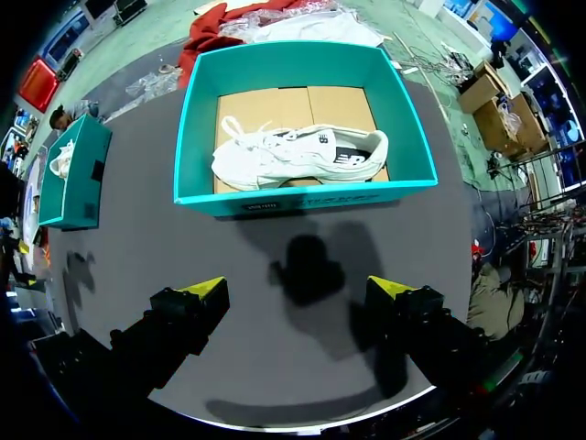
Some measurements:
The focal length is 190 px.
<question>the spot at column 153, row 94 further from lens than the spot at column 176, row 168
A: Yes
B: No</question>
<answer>A</answer>
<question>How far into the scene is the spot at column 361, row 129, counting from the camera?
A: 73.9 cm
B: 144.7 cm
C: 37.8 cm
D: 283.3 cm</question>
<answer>C</answer>
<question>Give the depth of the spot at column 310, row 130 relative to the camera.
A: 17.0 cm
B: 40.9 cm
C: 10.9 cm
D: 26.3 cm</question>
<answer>D</answer>
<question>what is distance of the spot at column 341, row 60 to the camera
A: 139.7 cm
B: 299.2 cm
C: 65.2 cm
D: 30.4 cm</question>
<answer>D</answer>
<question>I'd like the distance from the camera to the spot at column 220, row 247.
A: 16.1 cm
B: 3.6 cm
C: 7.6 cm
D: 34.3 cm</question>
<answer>D</answer>
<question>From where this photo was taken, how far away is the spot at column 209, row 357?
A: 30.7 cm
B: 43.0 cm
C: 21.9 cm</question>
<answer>A</answer>
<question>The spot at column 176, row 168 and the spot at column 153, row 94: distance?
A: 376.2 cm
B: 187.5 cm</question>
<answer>B</answer>
